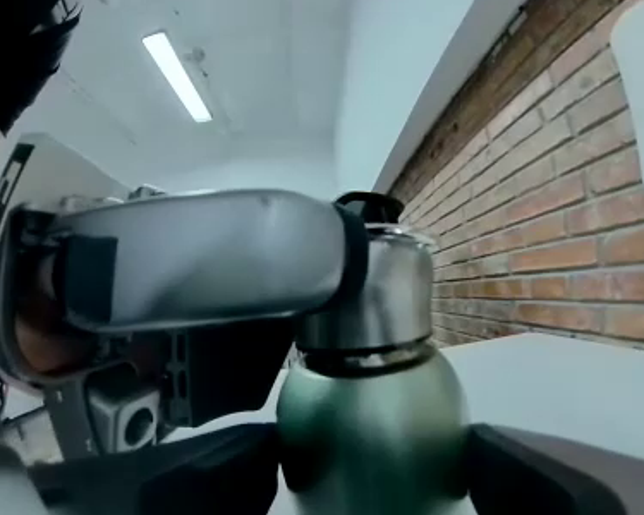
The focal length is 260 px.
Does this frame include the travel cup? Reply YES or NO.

YES

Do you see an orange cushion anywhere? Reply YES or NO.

NO

